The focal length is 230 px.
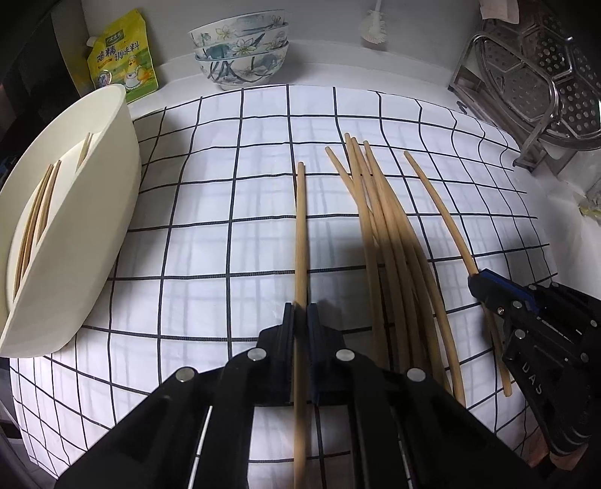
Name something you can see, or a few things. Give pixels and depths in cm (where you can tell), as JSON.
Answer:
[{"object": "yellow seasoning pouch", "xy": [121, 56]}, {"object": "checked cloth", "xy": [211, 225], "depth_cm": 15.3}, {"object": "white brush", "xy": [372, 26]}, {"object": "cream utensil holder", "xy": [75, 233]}]

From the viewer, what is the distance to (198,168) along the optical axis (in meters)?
0.174

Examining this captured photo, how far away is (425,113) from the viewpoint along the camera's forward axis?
0.630 ft

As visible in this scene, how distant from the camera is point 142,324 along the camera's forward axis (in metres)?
0.121

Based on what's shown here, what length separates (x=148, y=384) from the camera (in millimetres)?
105

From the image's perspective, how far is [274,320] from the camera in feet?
0.425

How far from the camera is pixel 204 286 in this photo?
136 mm

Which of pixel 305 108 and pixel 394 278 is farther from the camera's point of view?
pixel 305 108

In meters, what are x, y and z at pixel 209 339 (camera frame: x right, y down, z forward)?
(-0.054, 0.052, 0.122)

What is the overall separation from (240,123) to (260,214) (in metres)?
0.110

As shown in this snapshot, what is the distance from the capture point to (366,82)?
0.872 feet

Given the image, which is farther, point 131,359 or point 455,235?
point 455,235

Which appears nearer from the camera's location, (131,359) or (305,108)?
(131,359)

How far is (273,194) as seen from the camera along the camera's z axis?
16.5cm

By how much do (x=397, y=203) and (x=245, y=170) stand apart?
0.402ft

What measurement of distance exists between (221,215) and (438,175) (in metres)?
0.199

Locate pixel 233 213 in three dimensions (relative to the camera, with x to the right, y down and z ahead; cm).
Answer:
(-4.7, -2.8, 15.7)

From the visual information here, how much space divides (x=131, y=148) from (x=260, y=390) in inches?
7.27
